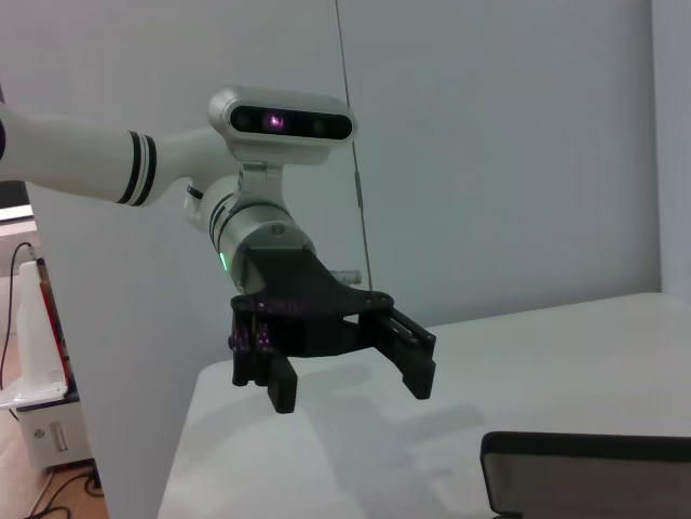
(1) Which is at a greater distance from the camera, the spot at pixel <260, 404> or the spot at pixel <110, 389>?
Solution: The spot at pixel <110, 389>
(2) Which is at a greater distance from the camera, the spot at pixel <608, 140> or the spot at pixel <665, 404>?
Solution: The spot at pixel <608, 140>
(3) Which is at a greater distance from the camera, the spot at pixel <299, 465> or the spot at pixel <87, 321>?
Solution: The spot at pixel <87, 321>
(4) Distance of the spot at pixel <289, 500> from the lens?
Solution: ~507 mm
